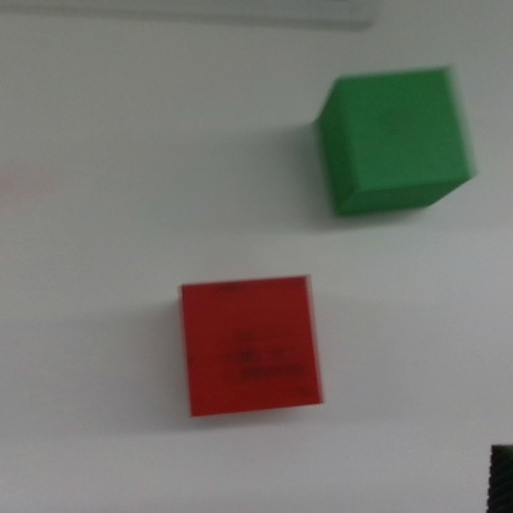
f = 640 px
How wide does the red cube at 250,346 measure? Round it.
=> Around 5 cm, I'd say.
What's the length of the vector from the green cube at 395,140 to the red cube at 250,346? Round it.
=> Straight line: 10 cm.
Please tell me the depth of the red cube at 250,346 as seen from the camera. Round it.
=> Maybe 24 cm.
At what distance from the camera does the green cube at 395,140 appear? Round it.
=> 26 cm.
